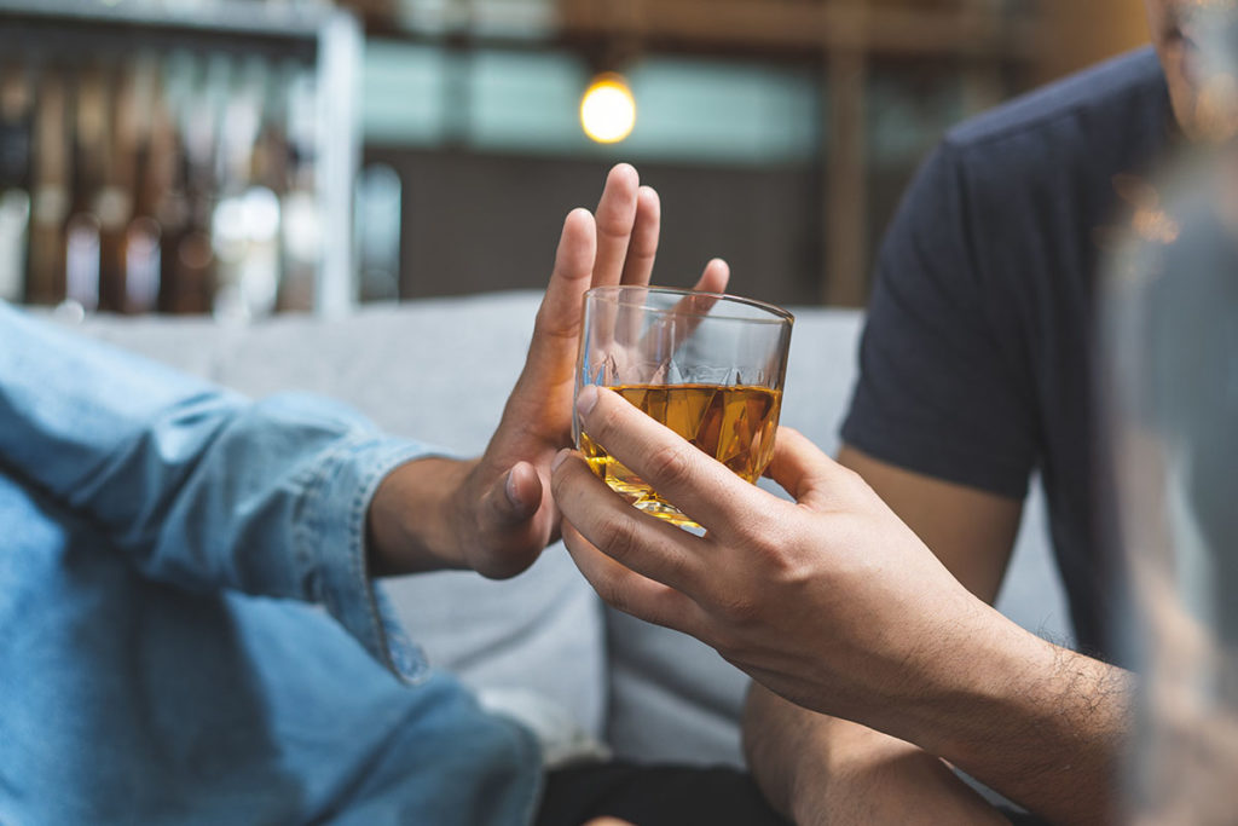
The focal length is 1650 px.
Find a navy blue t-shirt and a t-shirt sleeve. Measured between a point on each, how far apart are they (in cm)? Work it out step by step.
Navy blue t-shirt: at (1011, 307), depth: about 103.2 cm
T-shirt sleeve: at (941, 350), depth: about 104.1 cm
Difference in the image plane: about 4.9 cm
Depth difference = 104.1 - 103.2 = 0.9 cm
Total distance = sqrt(difference in the image plane^2 + depth difference^2) = sqrt(4.9^2 + 0.9^2) = 5.0 cm
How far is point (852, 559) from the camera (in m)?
0.72
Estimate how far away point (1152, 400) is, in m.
0.50
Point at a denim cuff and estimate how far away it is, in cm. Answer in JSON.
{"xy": [347, 547], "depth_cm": 90.4}
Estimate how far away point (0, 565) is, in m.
0.89
